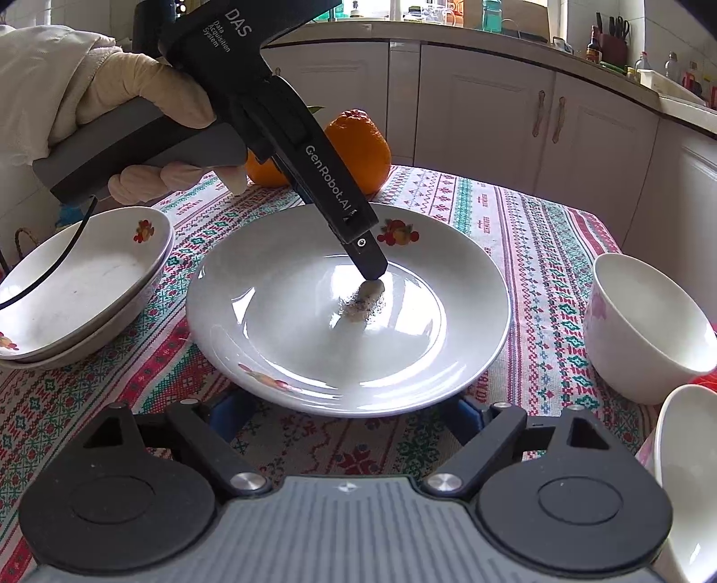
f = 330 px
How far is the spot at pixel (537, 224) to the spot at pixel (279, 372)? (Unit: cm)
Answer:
The segment joining the spot at pixel (537, 224) and the spot at pixel (279, 372) has a length of 32.1cm.
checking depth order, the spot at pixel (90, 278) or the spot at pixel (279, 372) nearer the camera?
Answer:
Between the spot at pixel (90, 278) and the spot at pixel (279, 372), the lens is nearest to the spot at pixel (279, 372).
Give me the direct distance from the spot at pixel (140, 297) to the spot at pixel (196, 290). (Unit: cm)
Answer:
The distance separating the spot at pixel (140, 297) and the spot at pixel (196, 290) is roughly 4.2cm.
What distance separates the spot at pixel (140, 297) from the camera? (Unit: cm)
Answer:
In camera coordinates, the spot at pixel (140, 297) has a depth of 17.0cm.
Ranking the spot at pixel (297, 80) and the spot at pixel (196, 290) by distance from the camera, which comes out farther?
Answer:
Of the pair the spot at pixel (297, 80) and the spot at pixel (196, 290), the one farther out is the spot at pixel (297, 80).
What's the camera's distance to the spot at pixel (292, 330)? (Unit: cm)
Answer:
The range from the camera to the spot at pixel (292, 330) is 18.2cm.
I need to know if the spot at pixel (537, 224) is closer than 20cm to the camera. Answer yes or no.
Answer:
No
